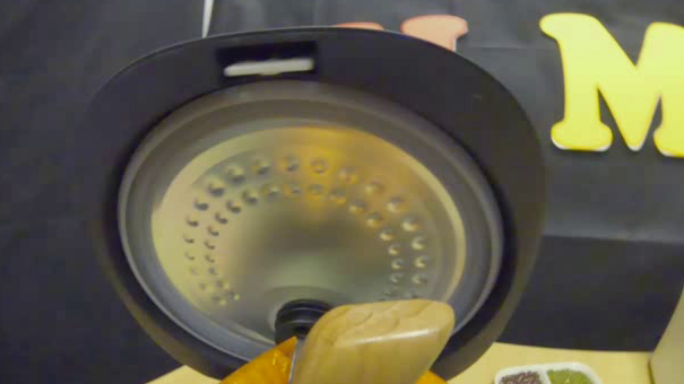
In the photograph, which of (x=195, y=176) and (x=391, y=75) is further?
(x=195, y=176)

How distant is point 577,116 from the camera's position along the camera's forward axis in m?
0.550

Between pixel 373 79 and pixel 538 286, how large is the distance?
2.072ft

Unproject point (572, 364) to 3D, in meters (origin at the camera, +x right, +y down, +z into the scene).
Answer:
(0.345, 0.282, 0.399)

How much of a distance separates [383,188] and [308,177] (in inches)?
1.13

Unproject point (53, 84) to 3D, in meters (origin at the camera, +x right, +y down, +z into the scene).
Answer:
(-0.742, -0.328, 0.686)

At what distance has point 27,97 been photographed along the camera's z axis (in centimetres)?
63.9

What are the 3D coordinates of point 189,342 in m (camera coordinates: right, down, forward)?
(-0.078, 0.089, 0.162)

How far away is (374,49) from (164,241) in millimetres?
124

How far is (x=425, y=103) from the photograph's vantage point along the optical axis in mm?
110

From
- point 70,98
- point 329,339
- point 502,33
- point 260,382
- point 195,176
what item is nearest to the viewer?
point 329,339

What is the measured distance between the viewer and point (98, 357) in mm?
684

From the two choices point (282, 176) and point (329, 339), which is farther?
point (282, 176)

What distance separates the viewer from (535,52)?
0.574 m

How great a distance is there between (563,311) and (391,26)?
71.7cm

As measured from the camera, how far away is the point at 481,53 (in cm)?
61.7

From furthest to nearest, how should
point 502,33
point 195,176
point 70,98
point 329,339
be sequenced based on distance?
point 70,98 → point 502,33 → point 195,176 → point 329,339

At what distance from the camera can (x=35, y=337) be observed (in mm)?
558

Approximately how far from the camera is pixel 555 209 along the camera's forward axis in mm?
569

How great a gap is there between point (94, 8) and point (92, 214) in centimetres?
99.6

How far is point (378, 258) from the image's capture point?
0.492 ft

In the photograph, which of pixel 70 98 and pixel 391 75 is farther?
pixel 70 98

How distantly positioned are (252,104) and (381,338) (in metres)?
0.091
